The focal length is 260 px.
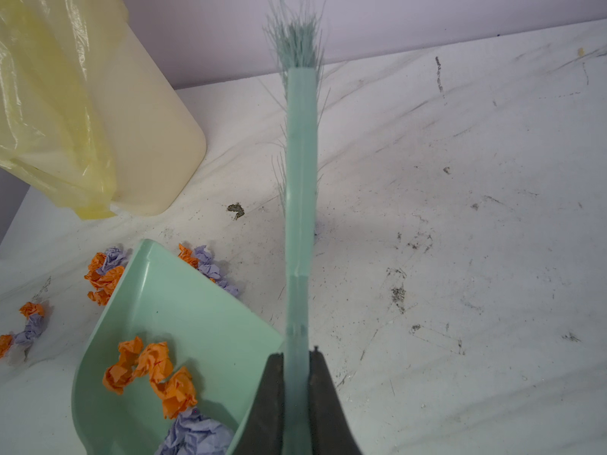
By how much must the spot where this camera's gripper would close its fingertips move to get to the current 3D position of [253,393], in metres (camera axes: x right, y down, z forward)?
(-0.030, 0.060, 0.085)

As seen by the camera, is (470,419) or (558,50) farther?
(558,50)

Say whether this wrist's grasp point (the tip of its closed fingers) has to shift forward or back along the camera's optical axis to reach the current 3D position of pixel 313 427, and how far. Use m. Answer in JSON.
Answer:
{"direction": "back", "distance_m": 0.026}

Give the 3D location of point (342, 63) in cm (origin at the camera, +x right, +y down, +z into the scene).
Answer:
(6.8, -27.5, 45.4)

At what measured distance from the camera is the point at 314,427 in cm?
6.8

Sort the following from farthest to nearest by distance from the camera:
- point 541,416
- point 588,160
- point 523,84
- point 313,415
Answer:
point 523,84, point 588,160, point 541,416, point 313,415

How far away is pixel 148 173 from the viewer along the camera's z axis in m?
0.360

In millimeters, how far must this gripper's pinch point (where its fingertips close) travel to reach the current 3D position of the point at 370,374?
227

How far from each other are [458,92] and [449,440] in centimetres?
40.6

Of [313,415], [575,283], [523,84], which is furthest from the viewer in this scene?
[523,84]

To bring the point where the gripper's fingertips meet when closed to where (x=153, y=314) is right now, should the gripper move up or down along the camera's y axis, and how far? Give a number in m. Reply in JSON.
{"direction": "down", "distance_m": 0.019}

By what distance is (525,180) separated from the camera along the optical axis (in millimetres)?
320

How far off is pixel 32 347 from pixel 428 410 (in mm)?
567

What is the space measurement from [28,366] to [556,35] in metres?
0.913

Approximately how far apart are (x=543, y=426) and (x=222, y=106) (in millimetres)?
589

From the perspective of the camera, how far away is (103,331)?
0.644 ft

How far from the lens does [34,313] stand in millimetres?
394

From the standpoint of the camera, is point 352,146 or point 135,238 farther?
point 135,238

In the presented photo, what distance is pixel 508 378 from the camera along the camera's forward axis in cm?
26.0

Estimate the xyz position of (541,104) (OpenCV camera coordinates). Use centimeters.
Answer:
(31.4, -15.3, 34.9)

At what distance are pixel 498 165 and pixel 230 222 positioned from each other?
1.212 feet

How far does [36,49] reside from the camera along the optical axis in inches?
8.38

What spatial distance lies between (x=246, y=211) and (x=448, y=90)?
0.348 m

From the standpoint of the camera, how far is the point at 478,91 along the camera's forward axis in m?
0.375

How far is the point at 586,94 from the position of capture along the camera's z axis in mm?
340

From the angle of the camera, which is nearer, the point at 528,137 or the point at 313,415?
the point at 313,415

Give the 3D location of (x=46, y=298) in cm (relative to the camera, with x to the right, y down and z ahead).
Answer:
(-43.7, 11.3, 41.9)
